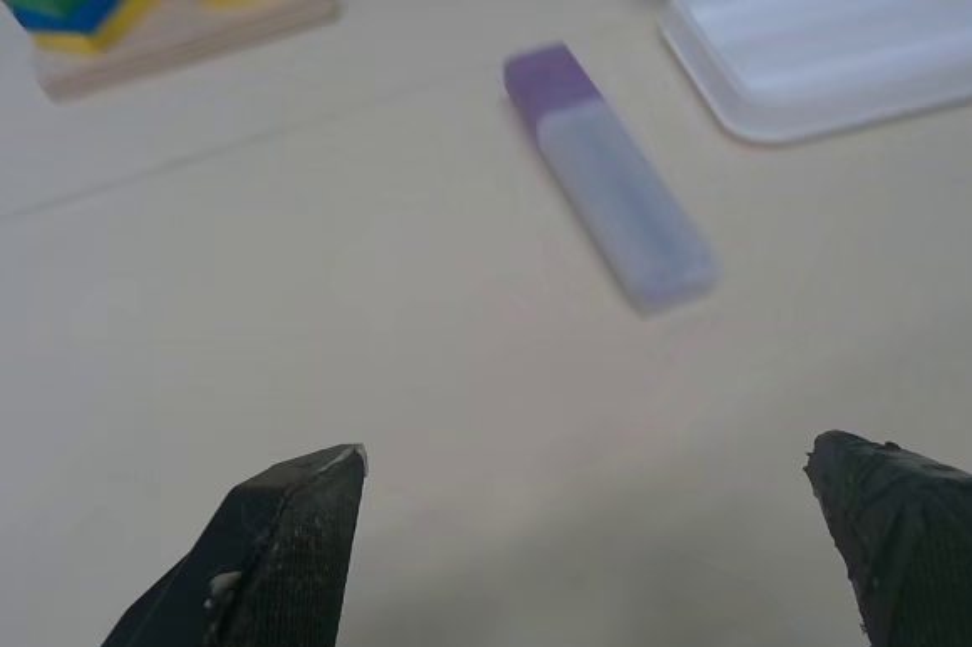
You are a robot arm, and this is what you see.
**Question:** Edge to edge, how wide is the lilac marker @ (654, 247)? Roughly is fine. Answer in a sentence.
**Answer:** The span of the lilac marker @ (654, 247) from edge to edge is 3 cm.

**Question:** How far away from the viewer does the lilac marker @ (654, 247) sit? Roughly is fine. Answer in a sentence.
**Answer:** The distance between the lens and the lilac marker @ (654, 247) is 20 cm.

